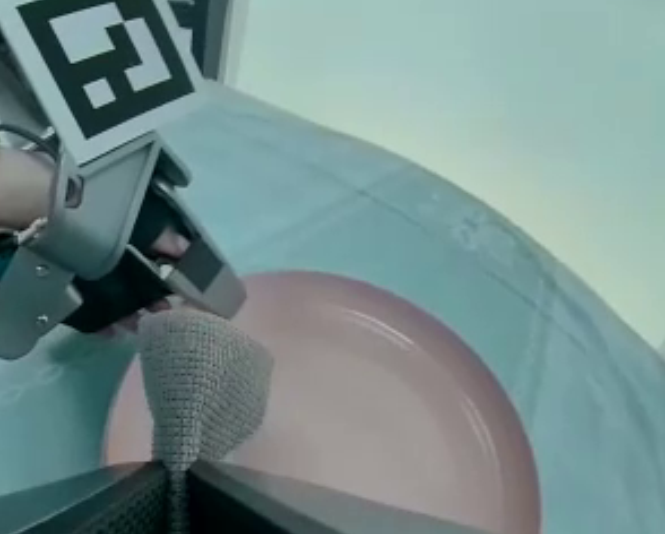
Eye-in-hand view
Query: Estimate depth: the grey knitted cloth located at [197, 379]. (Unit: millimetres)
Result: 101 mm
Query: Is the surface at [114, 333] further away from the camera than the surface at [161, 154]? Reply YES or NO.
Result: YES
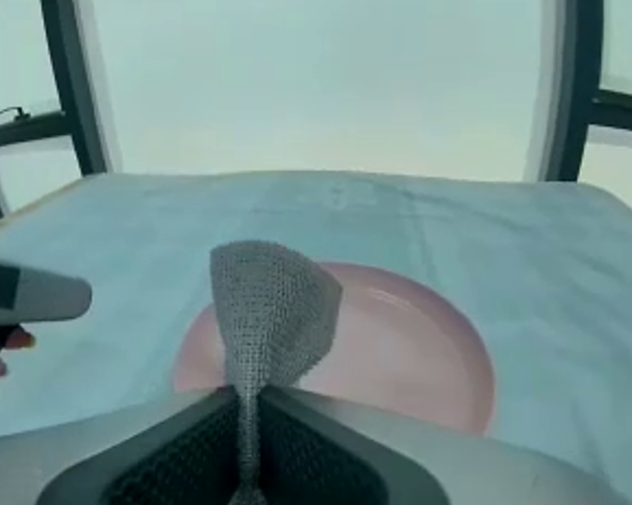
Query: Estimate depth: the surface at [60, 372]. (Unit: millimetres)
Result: 254 mm
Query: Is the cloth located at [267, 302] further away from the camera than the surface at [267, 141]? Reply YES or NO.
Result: NO
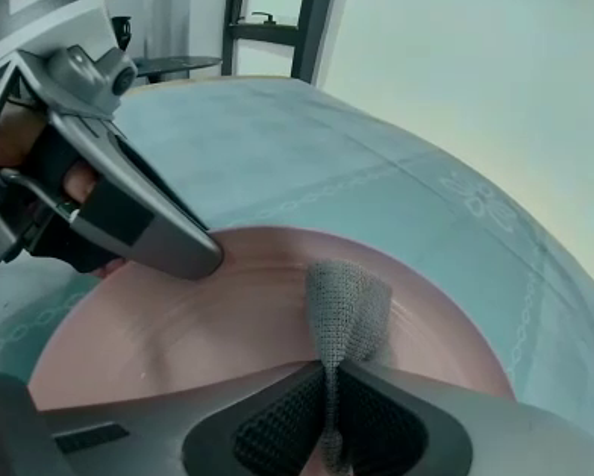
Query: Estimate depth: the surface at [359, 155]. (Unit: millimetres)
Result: 328 mm
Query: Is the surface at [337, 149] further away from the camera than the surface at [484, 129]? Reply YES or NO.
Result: NO
